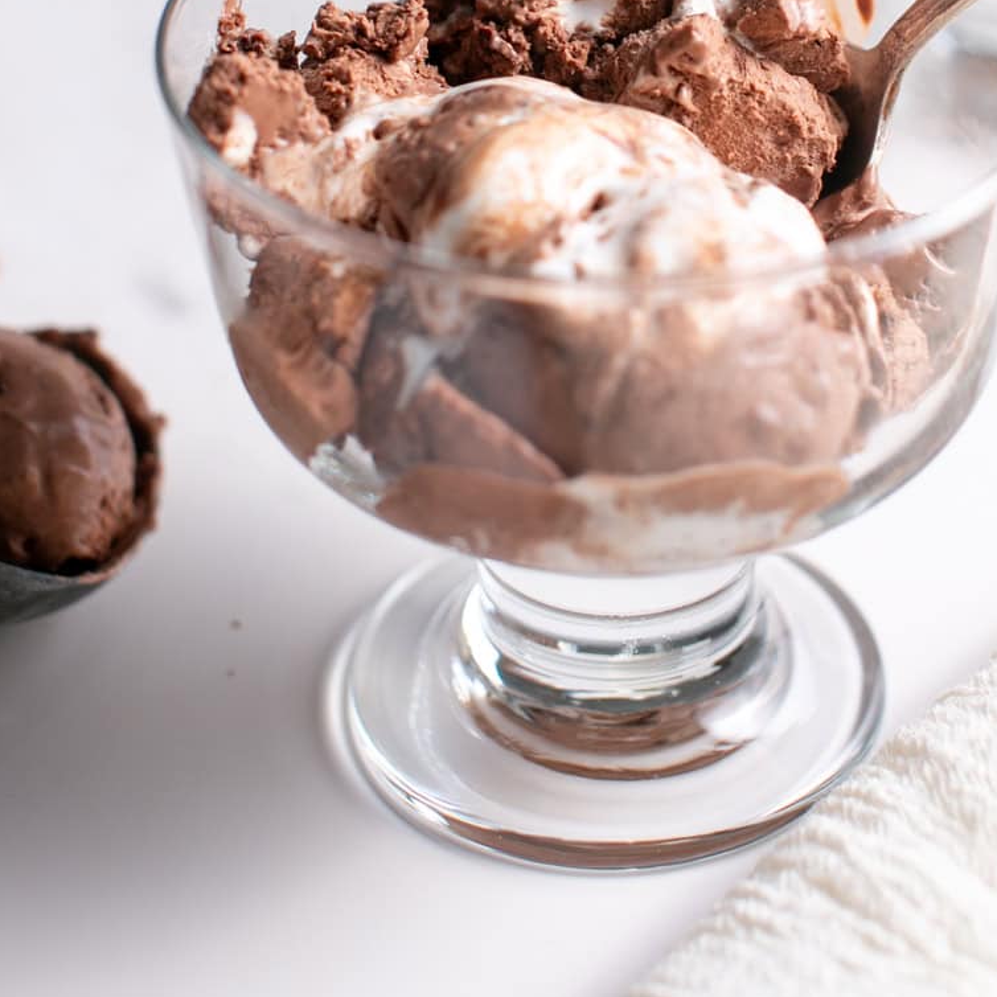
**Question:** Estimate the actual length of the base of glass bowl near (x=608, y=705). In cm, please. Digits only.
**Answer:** 6.7

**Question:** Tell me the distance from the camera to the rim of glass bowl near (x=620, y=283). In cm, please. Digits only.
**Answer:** 39.7

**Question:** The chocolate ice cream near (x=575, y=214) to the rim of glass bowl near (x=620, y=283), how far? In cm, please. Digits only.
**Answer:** 1.5

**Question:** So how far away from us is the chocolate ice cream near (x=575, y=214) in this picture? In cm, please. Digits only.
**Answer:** 41.0

